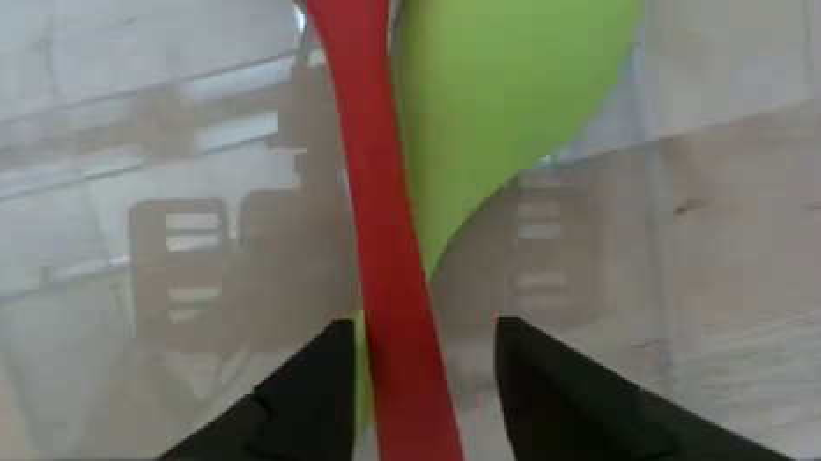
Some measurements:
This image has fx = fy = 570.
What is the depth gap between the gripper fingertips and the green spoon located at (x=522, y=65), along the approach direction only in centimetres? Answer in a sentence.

The axial distance from the jaws to the green spoon located at (x=522, y=65) is 0.7 cm.

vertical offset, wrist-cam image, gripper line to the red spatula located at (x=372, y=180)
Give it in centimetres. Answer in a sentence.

Seen from the wrist camera, the red spatula located at (x=372, y=180) sits off the gripper axis vertically, at 3.1 cm up.

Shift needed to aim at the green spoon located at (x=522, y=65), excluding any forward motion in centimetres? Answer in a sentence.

In the plane perpendicular to the gripper's axis, the tool must move to align with the green spoon located at (x=522, y=65) by 1.7 cm to the right and 5.0 cm up.

